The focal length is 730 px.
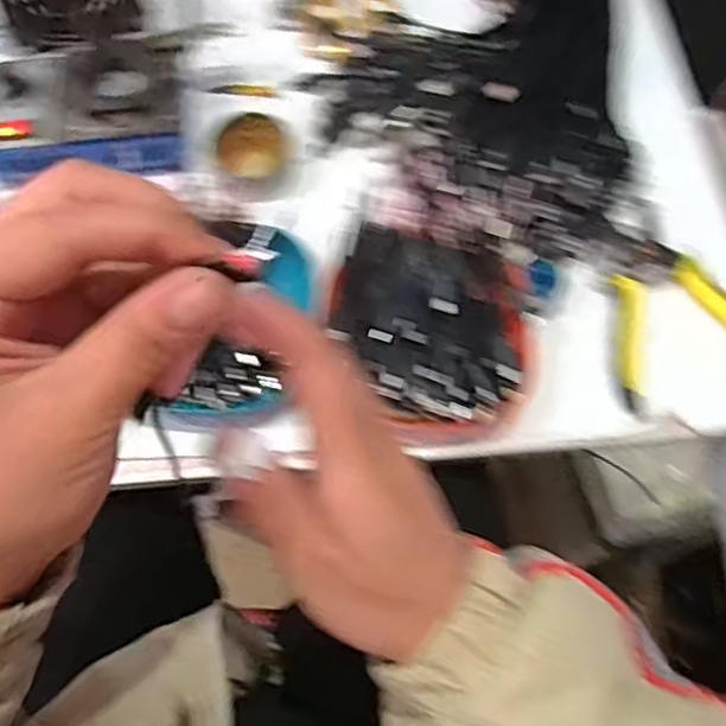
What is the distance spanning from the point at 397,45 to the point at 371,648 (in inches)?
19.59

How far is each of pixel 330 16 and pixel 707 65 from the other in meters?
0.520

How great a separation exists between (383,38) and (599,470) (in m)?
0.478

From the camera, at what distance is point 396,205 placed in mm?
497

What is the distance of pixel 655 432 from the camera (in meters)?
0.473

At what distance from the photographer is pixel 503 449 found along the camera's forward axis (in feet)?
1.561

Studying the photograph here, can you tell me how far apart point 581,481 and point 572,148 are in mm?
373

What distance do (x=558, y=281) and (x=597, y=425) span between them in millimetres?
104

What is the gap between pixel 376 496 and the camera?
0.818 ft

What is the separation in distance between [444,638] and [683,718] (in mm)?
90

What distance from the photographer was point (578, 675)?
0.245 meters

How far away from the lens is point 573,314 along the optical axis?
0.501 m

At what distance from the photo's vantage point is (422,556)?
0.253 metres

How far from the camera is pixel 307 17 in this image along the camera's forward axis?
0.619 metres

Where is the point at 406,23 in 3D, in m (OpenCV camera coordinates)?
(0.036, -0.285, 0.609)

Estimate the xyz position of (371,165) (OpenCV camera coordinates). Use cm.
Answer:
(0.7, -14.8, 54.3)

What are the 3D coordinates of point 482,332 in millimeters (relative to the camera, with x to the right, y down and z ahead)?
(75, -19, 458)

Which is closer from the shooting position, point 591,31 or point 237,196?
point 237,196

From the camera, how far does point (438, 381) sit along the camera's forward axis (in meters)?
0.440

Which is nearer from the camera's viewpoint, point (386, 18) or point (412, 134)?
point (412, 134)

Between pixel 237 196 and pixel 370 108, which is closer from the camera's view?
pixel 237 196

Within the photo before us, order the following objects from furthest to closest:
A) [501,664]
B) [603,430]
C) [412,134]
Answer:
[412,134] > [603,430] > [501,664]

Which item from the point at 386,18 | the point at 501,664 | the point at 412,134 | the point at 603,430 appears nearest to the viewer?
the point at 501,664
